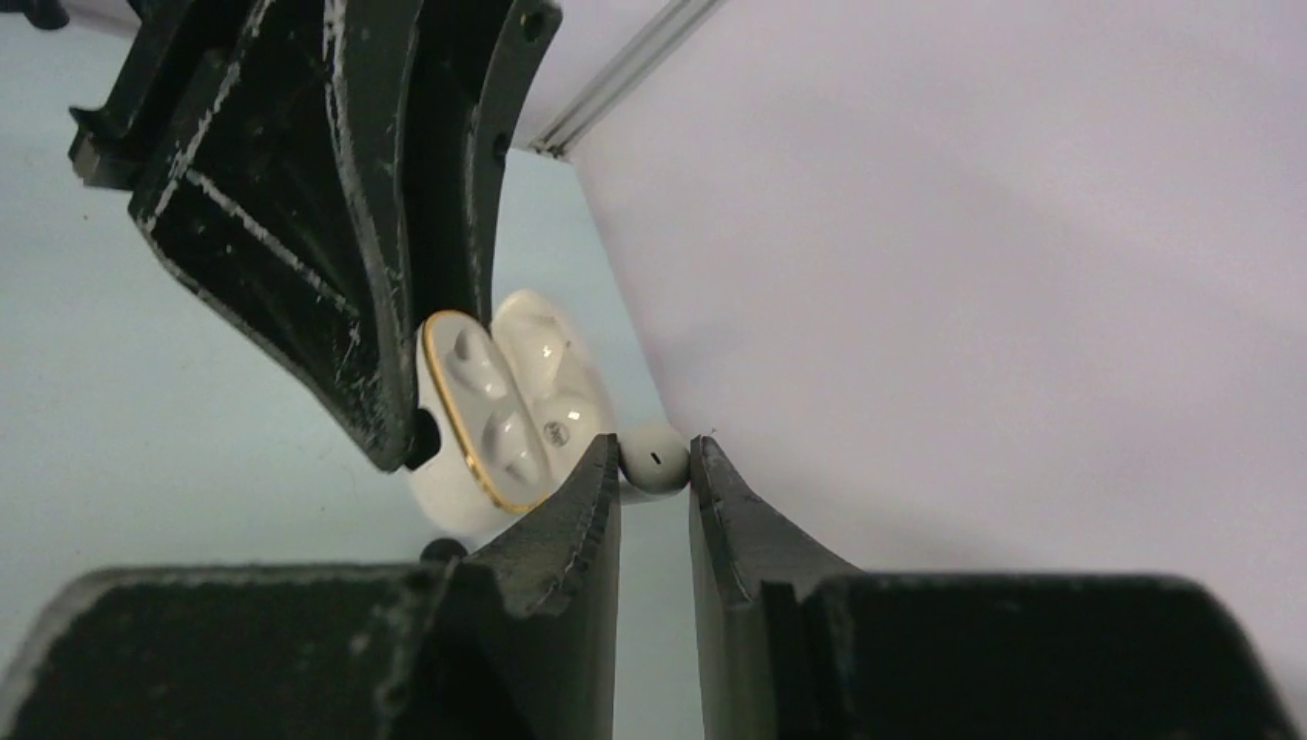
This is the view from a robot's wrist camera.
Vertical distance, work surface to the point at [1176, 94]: 55.5 cm
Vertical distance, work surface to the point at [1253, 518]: 46.5 cm
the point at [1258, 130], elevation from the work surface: 58.2 cm
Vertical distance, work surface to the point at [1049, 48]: 50.2 cm
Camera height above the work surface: 47.8 cm
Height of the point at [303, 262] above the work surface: 34.1 cm
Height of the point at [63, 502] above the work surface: 0.0 cm
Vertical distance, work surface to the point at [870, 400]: 23.4 cm
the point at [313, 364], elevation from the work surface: 33.0 cm
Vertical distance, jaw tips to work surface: 38.4 cm
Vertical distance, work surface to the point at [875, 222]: 31.4 cm
